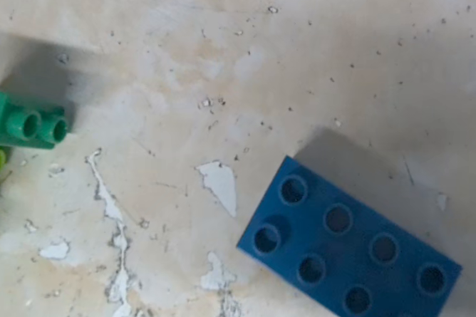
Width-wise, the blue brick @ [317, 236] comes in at 31 millimeters.
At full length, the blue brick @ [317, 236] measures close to 62 millimeters.
